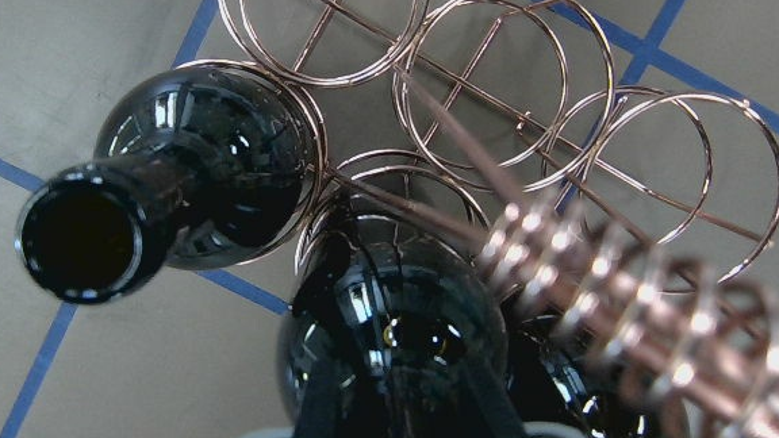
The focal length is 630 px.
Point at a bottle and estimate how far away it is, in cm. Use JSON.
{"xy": [203, 171], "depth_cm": 17.5}
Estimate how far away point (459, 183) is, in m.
0.36
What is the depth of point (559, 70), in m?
0.36
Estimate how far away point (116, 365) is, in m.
0.40
